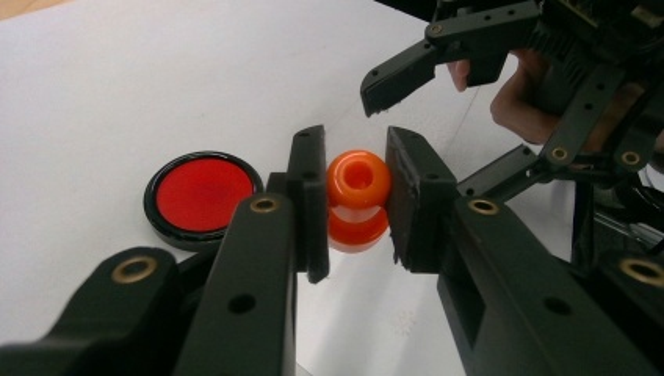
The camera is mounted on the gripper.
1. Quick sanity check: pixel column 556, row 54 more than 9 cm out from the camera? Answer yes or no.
Yes.
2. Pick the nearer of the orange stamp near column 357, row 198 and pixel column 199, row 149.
orange stamp near column 357, row 198
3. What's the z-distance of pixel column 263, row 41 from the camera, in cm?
34.7
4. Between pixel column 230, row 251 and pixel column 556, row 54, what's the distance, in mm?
169
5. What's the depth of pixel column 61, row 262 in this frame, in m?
0.176
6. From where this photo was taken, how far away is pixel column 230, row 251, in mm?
63
